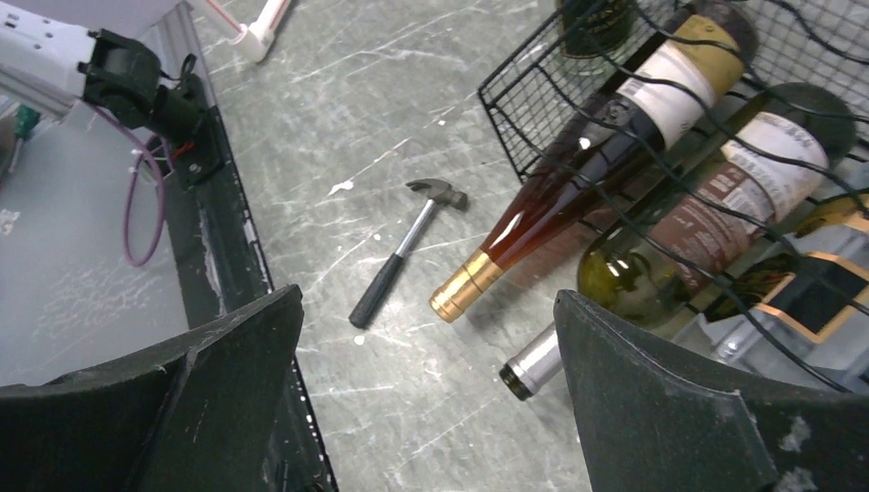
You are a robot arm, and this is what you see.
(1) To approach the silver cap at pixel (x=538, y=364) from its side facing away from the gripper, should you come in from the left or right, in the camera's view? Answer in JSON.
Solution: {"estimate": "right"}
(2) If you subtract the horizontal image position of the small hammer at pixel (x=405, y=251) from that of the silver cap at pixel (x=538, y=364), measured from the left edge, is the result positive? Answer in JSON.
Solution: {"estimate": "yes"}
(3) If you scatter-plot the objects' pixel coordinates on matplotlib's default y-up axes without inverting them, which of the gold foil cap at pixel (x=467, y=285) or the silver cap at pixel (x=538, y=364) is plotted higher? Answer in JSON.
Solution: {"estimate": "the silver cap"}
